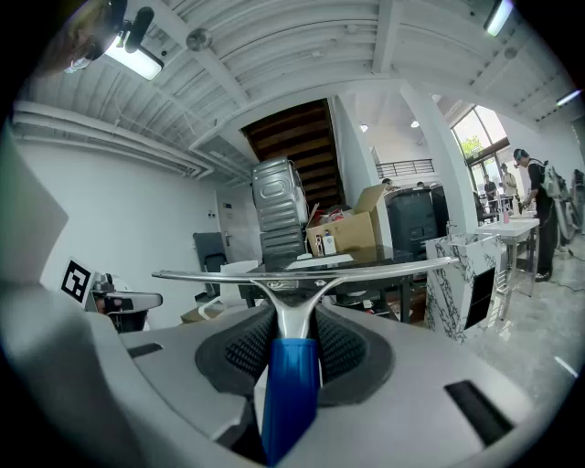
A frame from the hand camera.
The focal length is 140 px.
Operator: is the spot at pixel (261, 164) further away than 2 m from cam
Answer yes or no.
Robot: no
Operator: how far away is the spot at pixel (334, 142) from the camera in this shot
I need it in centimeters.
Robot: roughly 201.9 cm
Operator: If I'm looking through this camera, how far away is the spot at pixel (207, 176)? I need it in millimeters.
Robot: roughly 2667 mm
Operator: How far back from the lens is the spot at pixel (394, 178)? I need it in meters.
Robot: roughly 4.365 m
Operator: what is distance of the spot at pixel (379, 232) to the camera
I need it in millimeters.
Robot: roughly 1260 mm
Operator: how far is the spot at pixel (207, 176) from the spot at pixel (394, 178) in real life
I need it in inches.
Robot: roughly 238.1 in
